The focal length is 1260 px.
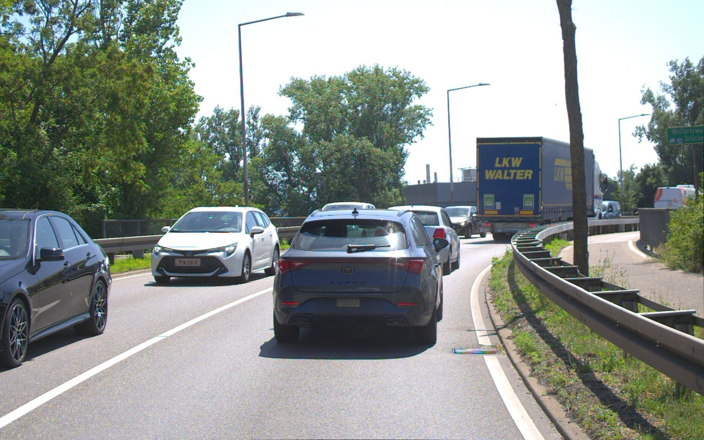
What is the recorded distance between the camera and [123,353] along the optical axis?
12.7 metres

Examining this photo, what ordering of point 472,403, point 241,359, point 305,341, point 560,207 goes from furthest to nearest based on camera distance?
point 560,207 → point 305,341 → point 241,359 → point 472,403

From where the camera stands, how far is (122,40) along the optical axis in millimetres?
40218

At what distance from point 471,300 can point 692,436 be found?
38.6 ft

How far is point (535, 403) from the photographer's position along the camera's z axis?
9.44 m

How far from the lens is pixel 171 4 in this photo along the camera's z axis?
40448 mm

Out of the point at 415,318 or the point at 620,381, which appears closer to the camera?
the point at 620,381

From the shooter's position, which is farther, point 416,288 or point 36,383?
point 416,288

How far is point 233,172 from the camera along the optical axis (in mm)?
48564

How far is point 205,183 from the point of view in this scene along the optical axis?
48.2m

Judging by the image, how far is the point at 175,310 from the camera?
1757cm

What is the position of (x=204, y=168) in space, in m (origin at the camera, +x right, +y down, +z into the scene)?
(-5.54, -1.80, 47.98)

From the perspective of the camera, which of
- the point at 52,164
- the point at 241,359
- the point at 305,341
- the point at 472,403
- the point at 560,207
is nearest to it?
the point at 472,403

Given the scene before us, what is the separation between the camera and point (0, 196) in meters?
33.5

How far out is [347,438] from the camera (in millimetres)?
8194

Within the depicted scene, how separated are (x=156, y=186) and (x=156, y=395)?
85.1 feet

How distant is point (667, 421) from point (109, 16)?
3510 centimetres

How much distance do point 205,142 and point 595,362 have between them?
32.0 meters

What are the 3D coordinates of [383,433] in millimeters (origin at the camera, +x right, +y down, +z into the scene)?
(221, 1425, 8249)

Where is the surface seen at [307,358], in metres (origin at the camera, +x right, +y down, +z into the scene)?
(-0.42, 1.39, 12.27)

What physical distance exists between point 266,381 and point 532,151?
3819cm

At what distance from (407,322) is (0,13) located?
10259mm

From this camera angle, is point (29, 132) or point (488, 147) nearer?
point (29, 132)
